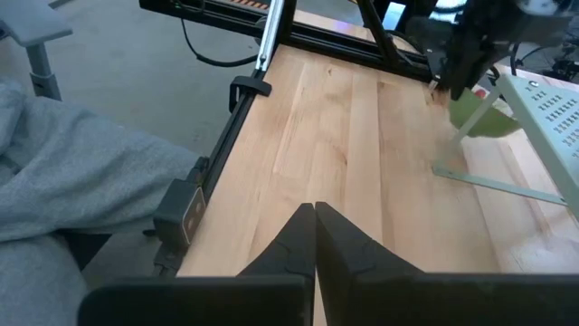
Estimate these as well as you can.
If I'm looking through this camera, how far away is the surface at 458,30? 0.36 m.
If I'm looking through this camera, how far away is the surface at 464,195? 0.39 m.
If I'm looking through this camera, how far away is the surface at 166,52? 1.99 m.
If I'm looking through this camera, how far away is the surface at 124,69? 1.80 m.
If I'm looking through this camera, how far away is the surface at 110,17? 2.18 m.
